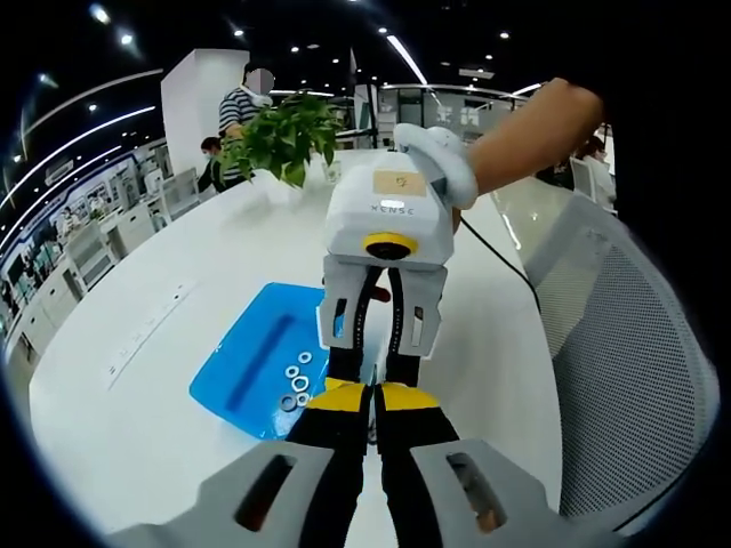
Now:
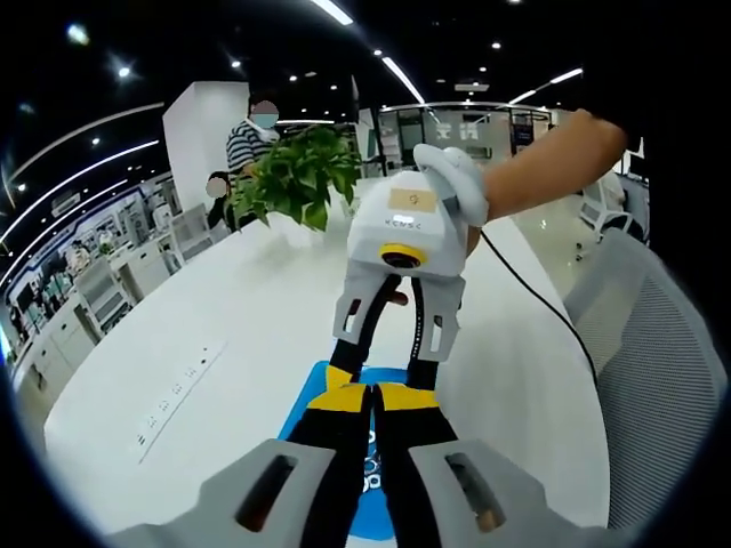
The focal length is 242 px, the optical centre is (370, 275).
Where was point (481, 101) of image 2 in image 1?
[485, 88]
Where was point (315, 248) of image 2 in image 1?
[293, 203]
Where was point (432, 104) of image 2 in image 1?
[434, 86]
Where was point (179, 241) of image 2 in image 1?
[169, 204]
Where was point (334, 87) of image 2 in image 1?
[335, 60]
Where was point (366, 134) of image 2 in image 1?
[360, 107]
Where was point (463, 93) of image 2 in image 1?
[467, 78]
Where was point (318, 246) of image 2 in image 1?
[295, 201]
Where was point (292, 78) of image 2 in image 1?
[294, 49]
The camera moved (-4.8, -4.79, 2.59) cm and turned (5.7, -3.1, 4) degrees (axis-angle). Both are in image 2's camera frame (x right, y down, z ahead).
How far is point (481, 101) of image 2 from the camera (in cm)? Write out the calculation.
Same point in image 1: (485, 88)
Lens distortion: too large to triangulate
Depth by eye ~ 439.1 cm
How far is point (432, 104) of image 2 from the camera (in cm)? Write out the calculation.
Same point in image 1: (434, 86)
Lens distortion: too large to triangulate
Depth by eye ~ 484.6 cm
